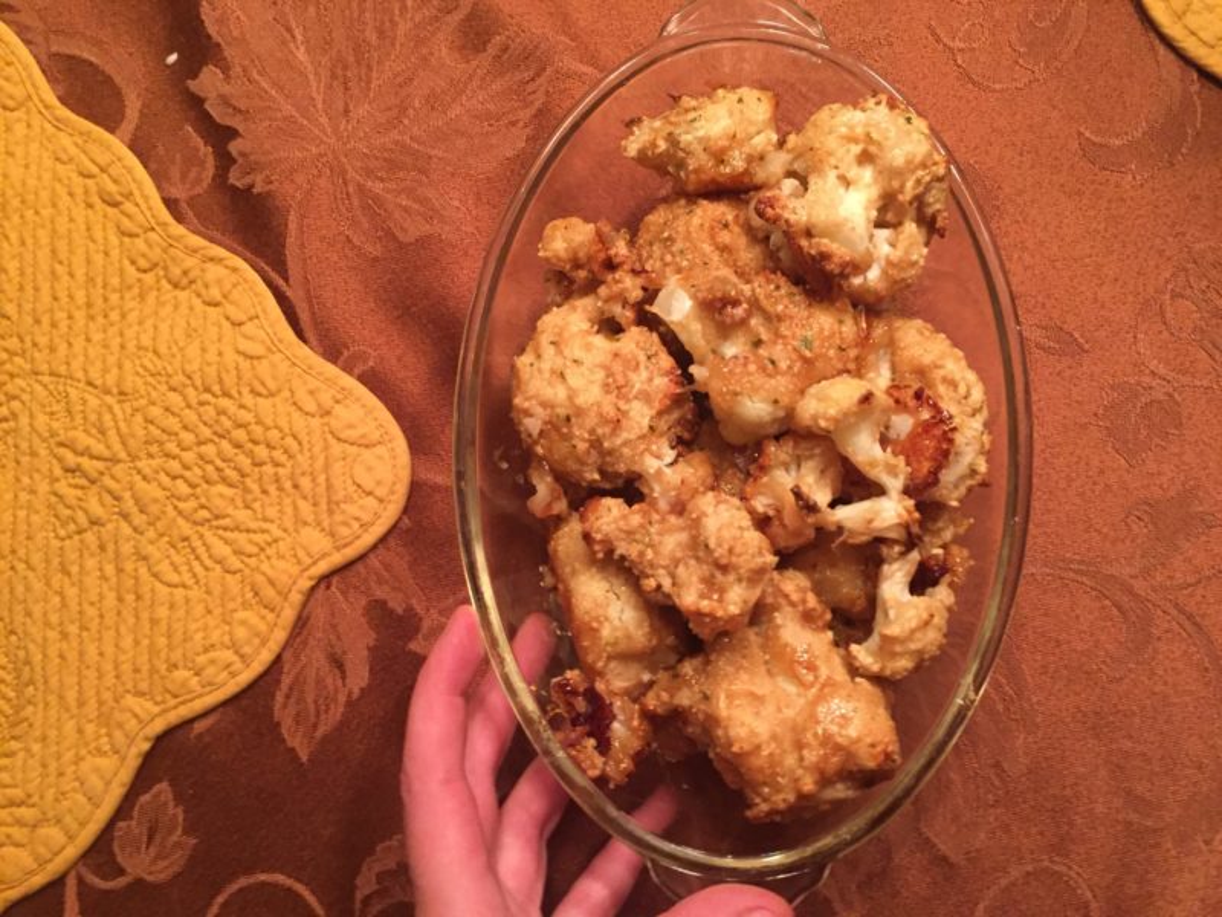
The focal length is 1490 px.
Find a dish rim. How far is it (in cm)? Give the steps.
Location: (1008, 537)
Edges: (697, 29), (776, 873)
Size in the image = √((776 − 697)² + (873 − 29)²) = 848 px
True size ≈ 26.4 cm
Depth = focal length × true size ÷ size in the image = 1490 × 26.4 ÷ 848 = 46.4 cm
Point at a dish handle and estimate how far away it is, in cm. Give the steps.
Location: (762, 879)
Edges: (649, 876), (822, 882)
Size in the image = √((822 − 649)² + (882 − 876)²) = 173 px
True size ≈ 5.6 cm
Depth = focal length × true size ÷ size in the image = 1490 × 5.6 ÷ 173 = 48.2 cm
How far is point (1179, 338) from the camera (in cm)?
51.6
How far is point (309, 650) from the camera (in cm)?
51.8
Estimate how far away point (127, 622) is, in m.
0.522
